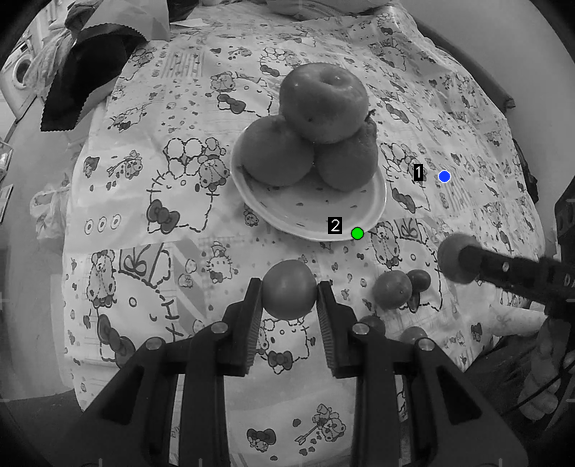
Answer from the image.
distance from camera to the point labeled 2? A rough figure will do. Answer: About 23 cm.
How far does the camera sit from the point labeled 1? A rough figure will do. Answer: About 33 cm.
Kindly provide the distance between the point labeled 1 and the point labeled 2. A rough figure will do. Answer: About 26 cm.
